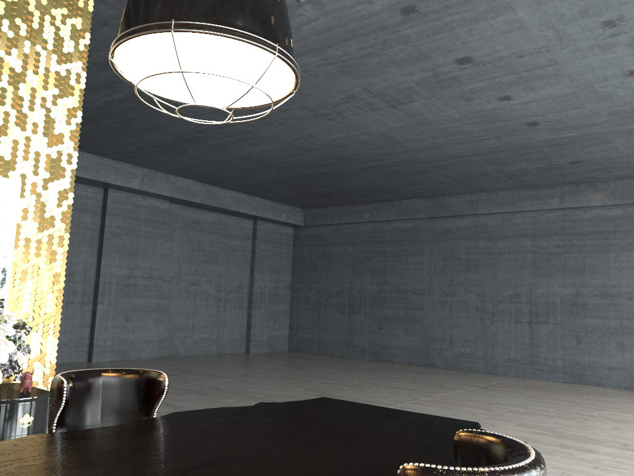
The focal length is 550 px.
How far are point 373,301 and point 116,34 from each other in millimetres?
10593

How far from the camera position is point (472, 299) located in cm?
1343

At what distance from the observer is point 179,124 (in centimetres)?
925

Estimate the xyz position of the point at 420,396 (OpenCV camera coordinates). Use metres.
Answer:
(1.71, 2.73, 9.10)

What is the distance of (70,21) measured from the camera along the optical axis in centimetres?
479

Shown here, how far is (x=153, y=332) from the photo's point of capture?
42.7 ft

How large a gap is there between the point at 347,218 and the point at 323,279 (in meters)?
1.98

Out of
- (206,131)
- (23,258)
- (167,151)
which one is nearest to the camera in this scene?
(23,258)

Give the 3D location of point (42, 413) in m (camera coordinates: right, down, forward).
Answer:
(-1.89, 1.24, 3.78)

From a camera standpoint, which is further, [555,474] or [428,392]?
[428,392]

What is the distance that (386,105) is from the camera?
7.93 metres

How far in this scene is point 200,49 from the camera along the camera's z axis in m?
2.11

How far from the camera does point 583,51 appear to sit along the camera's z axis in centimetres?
608

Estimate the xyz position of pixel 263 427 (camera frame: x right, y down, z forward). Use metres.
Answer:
(-0.22, 0.80, 2.25)

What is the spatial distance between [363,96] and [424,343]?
8231 millimetres

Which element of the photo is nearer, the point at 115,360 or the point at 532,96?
the point at 532,96

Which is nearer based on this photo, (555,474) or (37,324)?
(37,324)

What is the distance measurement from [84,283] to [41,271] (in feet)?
26.1

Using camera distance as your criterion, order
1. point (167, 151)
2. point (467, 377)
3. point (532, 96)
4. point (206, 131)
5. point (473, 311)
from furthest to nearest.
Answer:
point (473, 311)
point (467, 377)
point (167, 151)
point (206, 131)
point (532, 96)

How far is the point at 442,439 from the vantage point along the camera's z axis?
85.9 inches

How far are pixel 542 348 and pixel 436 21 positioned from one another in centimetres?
905

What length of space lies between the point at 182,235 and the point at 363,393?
6959mm

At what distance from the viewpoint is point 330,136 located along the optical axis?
31.3 feet
